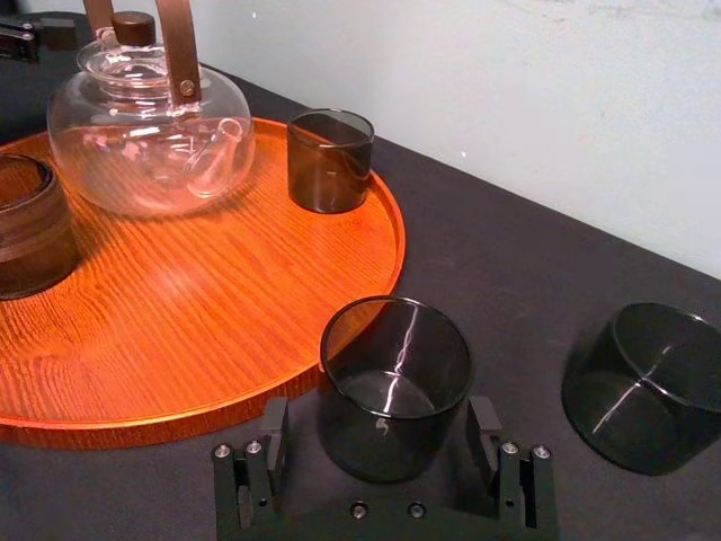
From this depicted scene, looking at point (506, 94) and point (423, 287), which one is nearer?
point (423, 287)

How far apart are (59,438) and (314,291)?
0.151 metres

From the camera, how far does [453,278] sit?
314 millimetres

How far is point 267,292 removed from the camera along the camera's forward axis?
0.280 meters

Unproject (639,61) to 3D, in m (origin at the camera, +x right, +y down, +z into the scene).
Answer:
(0.204, -0.160, 0.324)

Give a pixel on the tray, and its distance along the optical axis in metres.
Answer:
(227, 317), 0.262 metres

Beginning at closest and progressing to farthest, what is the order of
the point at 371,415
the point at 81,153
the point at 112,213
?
the point at 371,415 < the point at 81,153 < the point at 112,213

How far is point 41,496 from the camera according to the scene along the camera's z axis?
0.601ft

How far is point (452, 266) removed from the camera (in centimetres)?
32.5

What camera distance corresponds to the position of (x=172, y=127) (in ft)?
0.936

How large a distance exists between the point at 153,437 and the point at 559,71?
385 mm

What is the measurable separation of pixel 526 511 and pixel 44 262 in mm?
273

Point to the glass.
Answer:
[393,377]

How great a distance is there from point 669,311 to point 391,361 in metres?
0.147

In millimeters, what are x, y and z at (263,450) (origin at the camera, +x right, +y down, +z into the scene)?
(-34, 59, 151)

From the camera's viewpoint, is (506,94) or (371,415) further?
(506,94)

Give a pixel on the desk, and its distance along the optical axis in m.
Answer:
(496, 259), 0.336 m

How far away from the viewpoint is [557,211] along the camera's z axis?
40.2 cm

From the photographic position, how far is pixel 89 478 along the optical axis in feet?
0.625

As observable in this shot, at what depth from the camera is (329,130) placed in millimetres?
361
